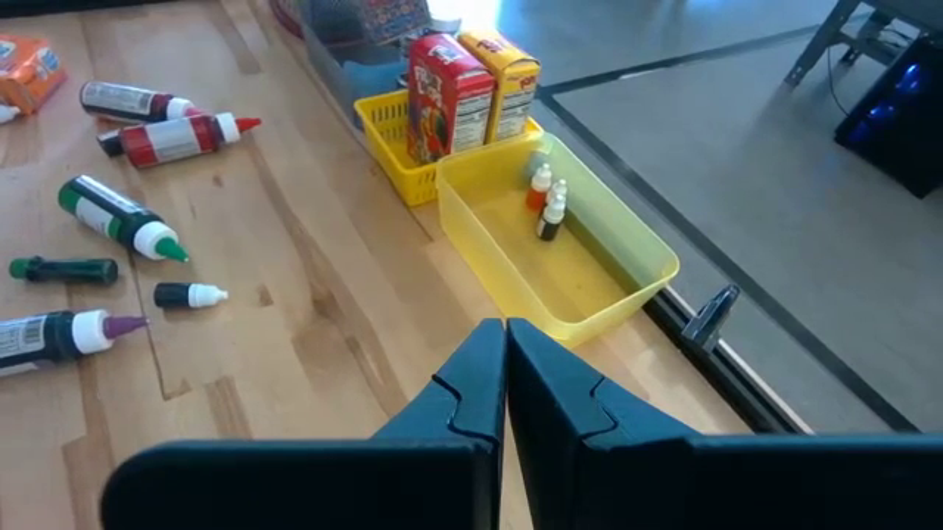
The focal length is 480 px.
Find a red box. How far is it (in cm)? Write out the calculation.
Location: (450, 80)
Edge pixels: (451, 37), (451, 152)
Apparent size = 152 - 37 = 115 px
Actual size ≈ 9.5 cm
Depth = focal length · actual size / apparent size = 480 · 9.5 / 115 = 39.7 cm
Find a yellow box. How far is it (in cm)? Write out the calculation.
Location: (512, 65)
Edge pixels: (493, 31), (521, 133)
Apparent size = √((521 - 493)² + (133 - 31)²) = 106 px
Actual size ≈ 9.2 cm
Depth = focal length · actual size / apparent size = 480 · 9.2 / 106 = 41.7 cm
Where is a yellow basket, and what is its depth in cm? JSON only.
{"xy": [380, 109], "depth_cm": 46.5}
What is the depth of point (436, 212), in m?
0.452
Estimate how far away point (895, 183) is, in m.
2.046
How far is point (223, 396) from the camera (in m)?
0.322
